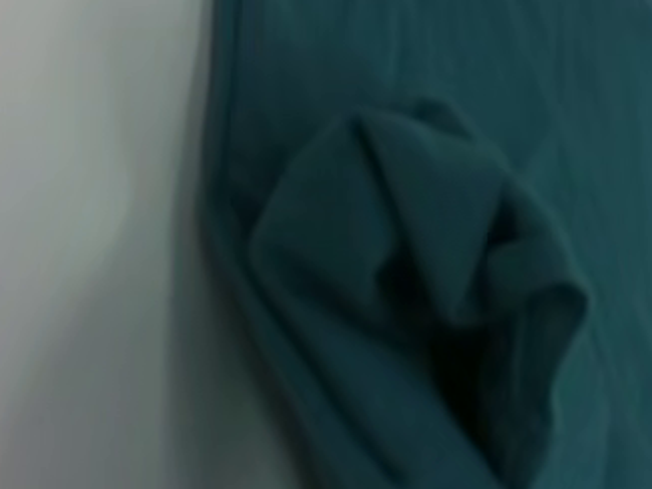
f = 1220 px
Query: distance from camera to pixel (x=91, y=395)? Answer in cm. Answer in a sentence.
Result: Relative to the camera, pixel (x=91, y=395) sits at a depth of 21.5 cm.
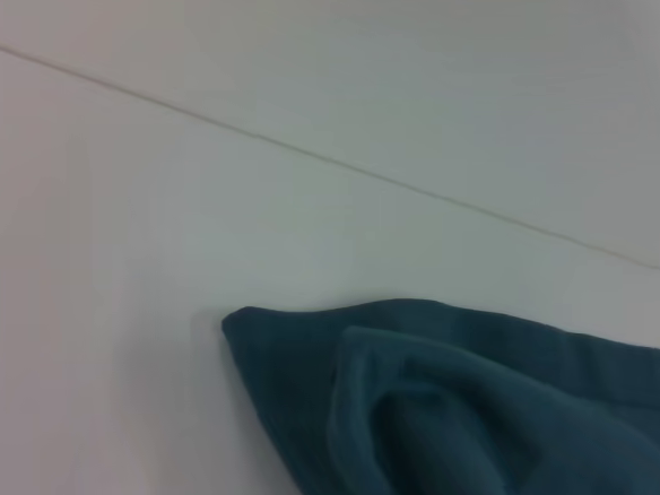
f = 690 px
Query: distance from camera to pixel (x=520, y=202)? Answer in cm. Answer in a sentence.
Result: Relative to the camera, pixel (x=520, y=202) sits at a depth of 38.0 cm.
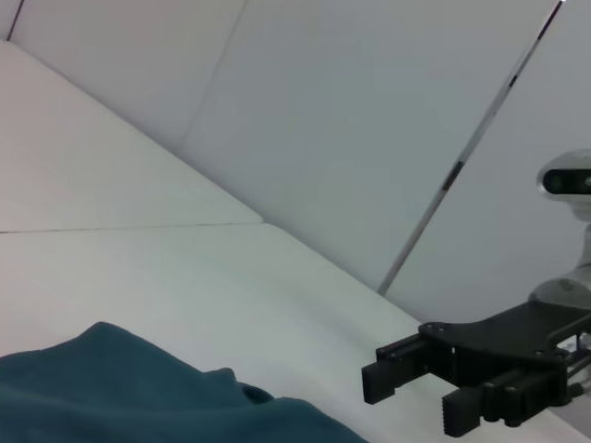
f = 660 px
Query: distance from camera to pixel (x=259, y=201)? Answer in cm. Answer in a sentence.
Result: Relative to the camera, pixel (x=259, y=201) sits at a depth of 94.1 cm.
